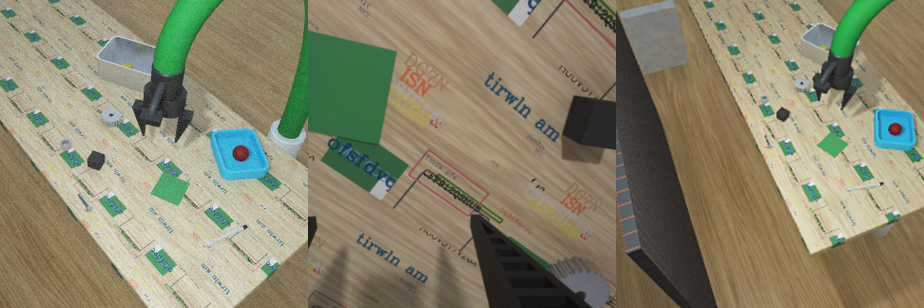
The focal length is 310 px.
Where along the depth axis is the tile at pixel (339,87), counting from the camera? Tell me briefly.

21.2 cm from the camera.

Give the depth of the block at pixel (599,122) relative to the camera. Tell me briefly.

Around 22.2 cm.

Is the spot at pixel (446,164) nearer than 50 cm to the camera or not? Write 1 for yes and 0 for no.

1

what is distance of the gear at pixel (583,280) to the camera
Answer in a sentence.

The gear at pixel (583,280) sits about 27.8 cm away.

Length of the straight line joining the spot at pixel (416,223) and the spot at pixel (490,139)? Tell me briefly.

roughly 9.2 cm

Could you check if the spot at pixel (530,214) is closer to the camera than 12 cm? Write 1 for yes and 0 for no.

0

